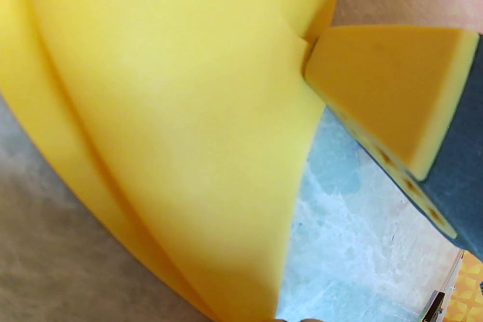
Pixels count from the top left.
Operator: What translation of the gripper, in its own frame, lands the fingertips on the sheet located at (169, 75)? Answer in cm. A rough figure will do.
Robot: 2 cm left, 7 cm up and 0 cm back
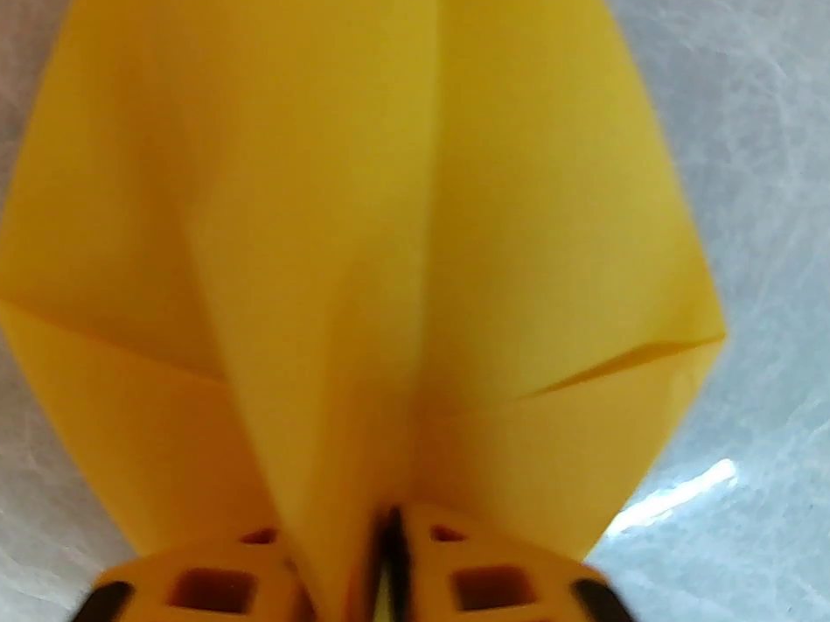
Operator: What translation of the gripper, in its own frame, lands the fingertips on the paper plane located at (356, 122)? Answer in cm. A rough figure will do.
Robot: 1 cm right, 6 cm up and 3 cm forward
